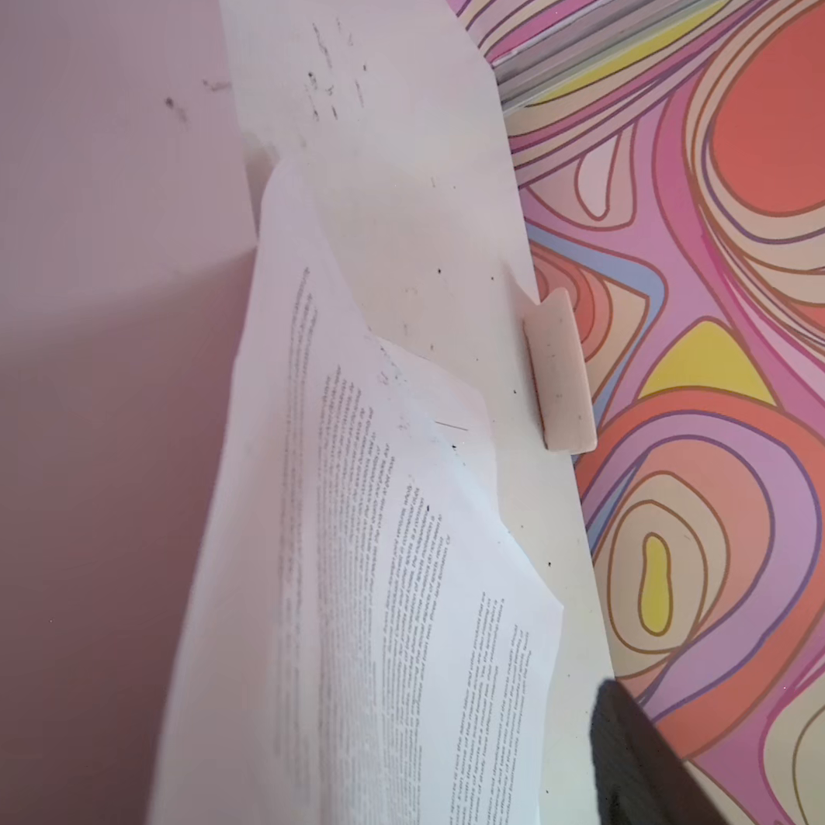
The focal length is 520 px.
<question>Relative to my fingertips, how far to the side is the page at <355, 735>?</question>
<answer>It comes to 2.8 centimetres left.</answer>
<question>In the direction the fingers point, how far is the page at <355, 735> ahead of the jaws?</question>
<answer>Something like 4.9 centimetres.</answer>
